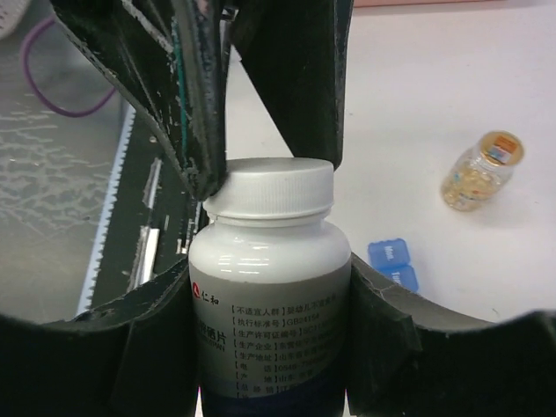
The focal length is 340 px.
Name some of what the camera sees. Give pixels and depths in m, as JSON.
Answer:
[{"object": "orange cap", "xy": [501, 149], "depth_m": 0.307}, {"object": "white pill bottle", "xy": [269, 297], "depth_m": 0.087}]

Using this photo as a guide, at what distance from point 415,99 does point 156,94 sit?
433 millimetres

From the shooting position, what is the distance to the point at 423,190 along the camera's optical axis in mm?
400

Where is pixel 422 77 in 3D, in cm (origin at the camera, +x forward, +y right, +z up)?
(46.6, 19.7, 17.8)

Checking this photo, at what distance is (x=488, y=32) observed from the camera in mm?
486

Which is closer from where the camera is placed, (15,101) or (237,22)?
(237,22)

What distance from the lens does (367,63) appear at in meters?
0.486

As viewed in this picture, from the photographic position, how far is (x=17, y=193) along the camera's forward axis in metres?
0.453

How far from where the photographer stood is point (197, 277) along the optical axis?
0.312 feet

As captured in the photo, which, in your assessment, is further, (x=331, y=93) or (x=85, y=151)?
(x=85, y=151)

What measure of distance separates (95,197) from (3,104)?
0.255 meters

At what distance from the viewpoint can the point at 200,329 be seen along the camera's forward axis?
0.099 metres

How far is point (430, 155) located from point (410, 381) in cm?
40.2

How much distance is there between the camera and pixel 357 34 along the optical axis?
511 mm

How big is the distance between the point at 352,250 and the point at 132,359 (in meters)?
0.338

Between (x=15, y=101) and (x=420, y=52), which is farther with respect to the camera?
(x=15, y=101)

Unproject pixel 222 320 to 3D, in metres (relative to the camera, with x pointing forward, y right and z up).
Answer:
(0.091, -0.015, -0.030)

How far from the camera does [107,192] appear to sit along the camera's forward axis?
0.439m
